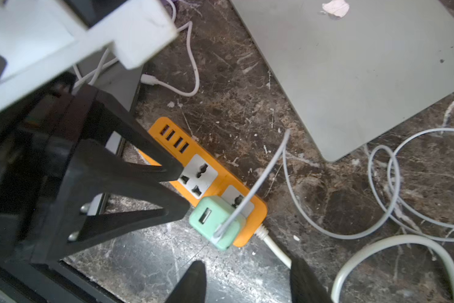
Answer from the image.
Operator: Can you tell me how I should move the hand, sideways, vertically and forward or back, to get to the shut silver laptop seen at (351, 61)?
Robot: 12.0 centimeters to the right, 7.1 centimeters up, 20.0 centimeters forward.
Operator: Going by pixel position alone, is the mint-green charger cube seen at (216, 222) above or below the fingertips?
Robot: Above.
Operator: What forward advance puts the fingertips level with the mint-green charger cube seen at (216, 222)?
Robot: 6.1 centimeters.
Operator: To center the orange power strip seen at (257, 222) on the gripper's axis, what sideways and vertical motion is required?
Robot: 0.8 centimeters to the right, 6.1 centimeters down.
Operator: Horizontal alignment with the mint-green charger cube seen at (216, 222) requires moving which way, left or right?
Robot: Left.
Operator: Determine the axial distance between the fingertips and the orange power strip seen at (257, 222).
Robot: 9.1 centimeters.
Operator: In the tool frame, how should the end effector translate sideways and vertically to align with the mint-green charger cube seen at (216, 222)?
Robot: 2.7 centimeters to the left, 3.2 centimeters down.
